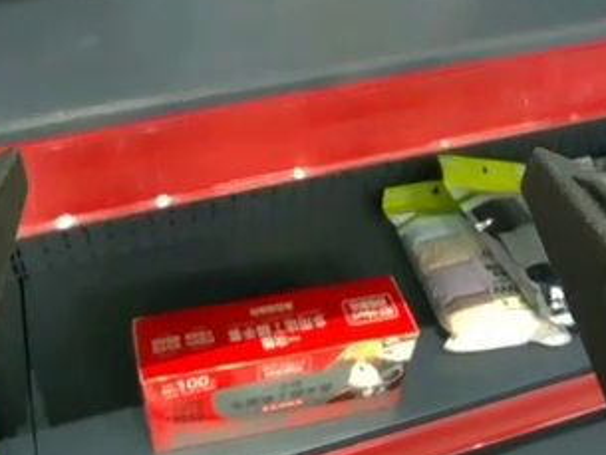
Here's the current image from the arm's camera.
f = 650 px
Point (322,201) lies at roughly 831 millimeters from the camera.
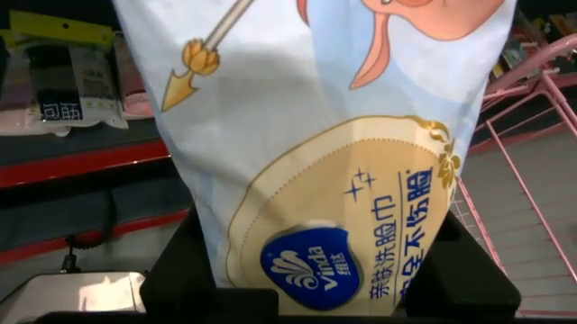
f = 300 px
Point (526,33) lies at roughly 904 millimeters from the camera.
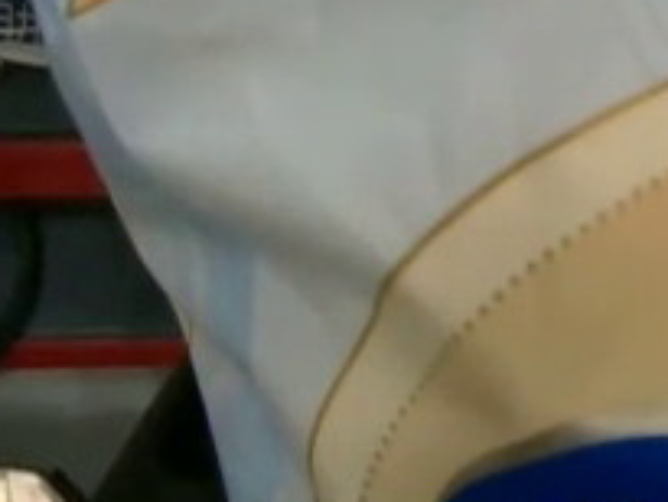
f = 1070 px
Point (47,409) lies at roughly 1078 millimeters from the camera.
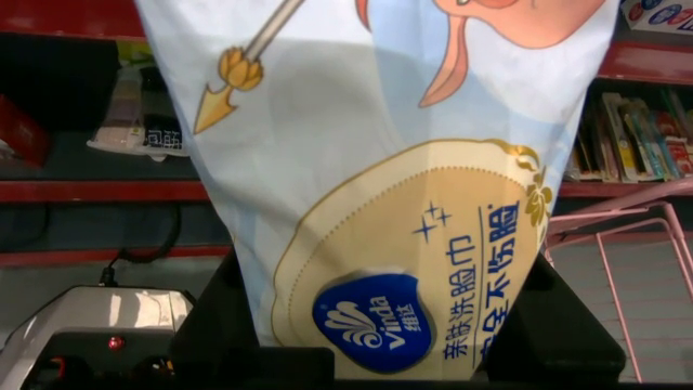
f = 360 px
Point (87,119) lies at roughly 644 millimeters from the camera.
